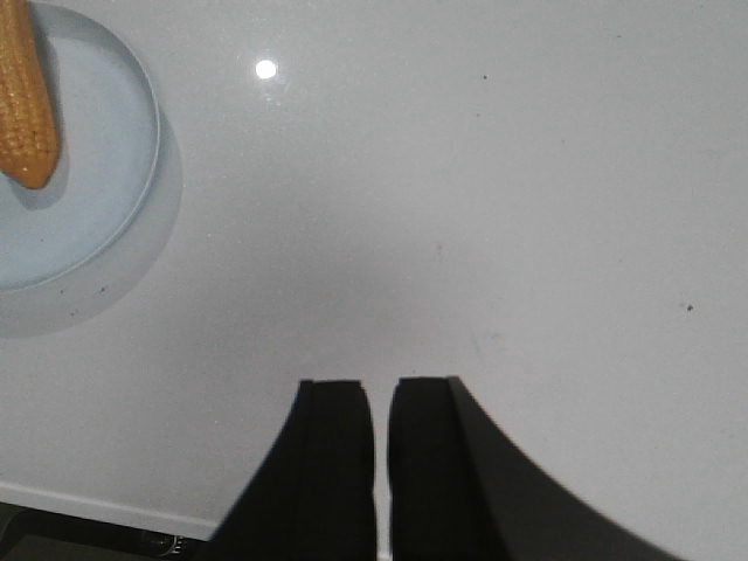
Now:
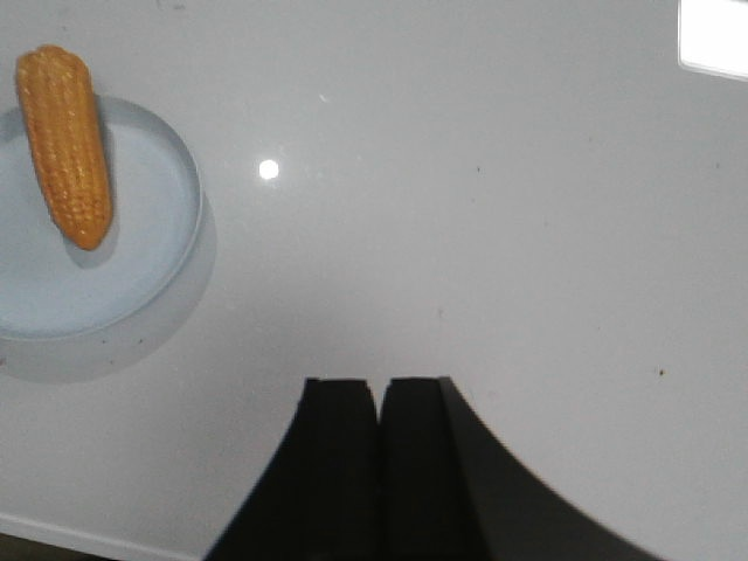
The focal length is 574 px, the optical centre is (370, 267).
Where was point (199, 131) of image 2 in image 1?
[154, 41]
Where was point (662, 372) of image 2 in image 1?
[690, 306]
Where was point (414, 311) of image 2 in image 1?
[408, 247]
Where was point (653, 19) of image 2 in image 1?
out of view
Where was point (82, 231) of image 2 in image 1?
[24, 168]
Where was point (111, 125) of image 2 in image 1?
[53, 39]
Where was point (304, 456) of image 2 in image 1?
on the gripper
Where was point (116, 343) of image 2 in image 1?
[76, 292]
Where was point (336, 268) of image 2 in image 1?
[319, 200]
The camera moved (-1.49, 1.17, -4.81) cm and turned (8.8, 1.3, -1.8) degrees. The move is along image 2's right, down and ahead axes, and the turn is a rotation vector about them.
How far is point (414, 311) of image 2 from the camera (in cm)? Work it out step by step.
Same point in image 1: (408, 247)
Lens distortion: small
Without the rotation = (408, 247) rotated by (-8.8, -1.3, 1.8) degrees = (394, 336)
Parallax in y = 336 - 311 = 25 px
Pixels from centre = 336 - 267 = 69 px
Depth = (focal length * move down - pixels from centre * move ahead) / parallax = (574 * 1.17 - 69 * (-4.81)) / 25 = (671.58 - (-331.89)) / 25 = 1003.47 / 25 = 40.1 cm
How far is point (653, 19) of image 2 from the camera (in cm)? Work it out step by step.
Same point in image 1: out of view, so can't triangulate
Depth ≈ 50.4 cm
